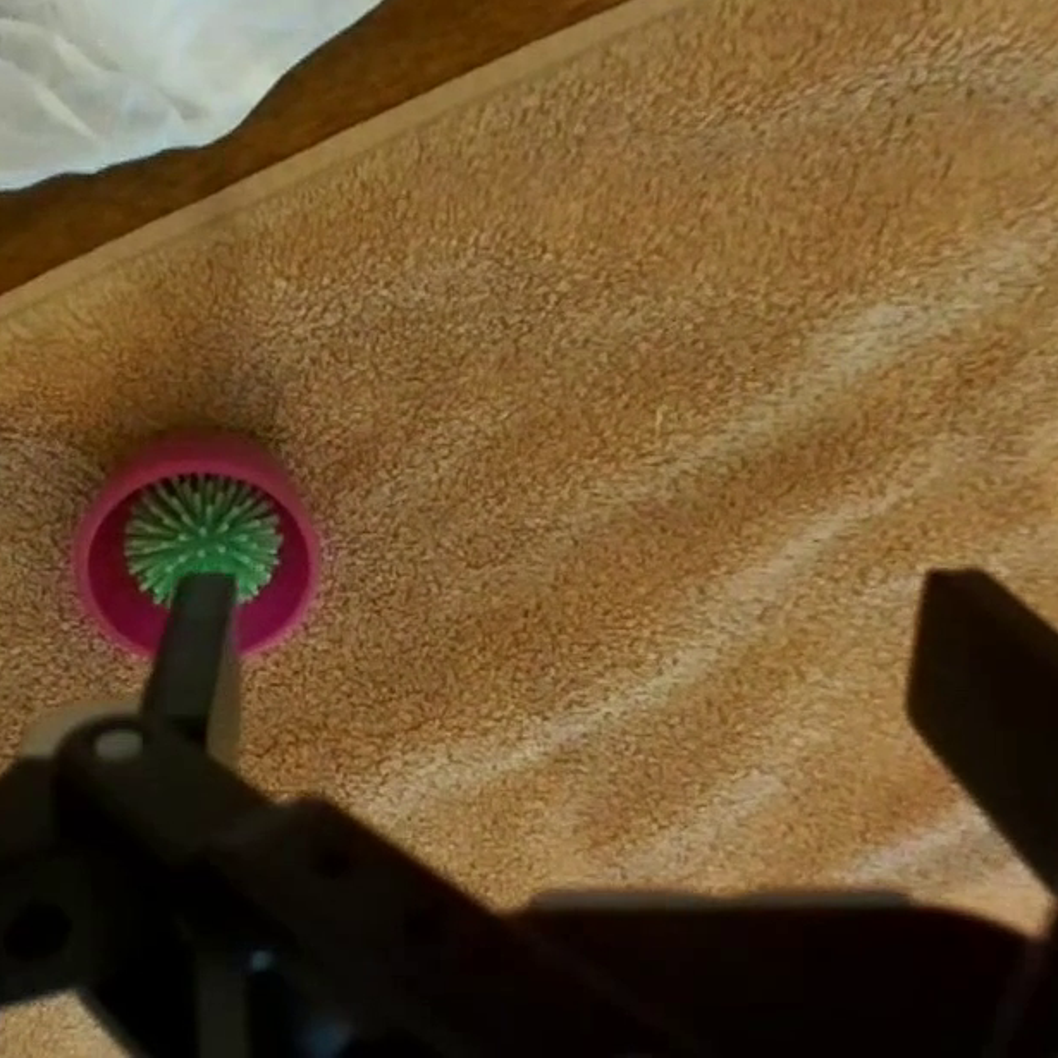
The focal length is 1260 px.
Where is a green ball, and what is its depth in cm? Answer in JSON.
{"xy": [203, 525], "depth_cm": 30.2}
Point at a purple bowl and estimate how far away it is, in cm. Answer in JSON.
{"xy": [100, 578], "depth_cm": 30.4}
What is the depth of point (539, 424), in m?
0.332
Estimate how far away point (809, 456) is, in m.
0.341
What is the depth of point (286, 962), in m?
0.087
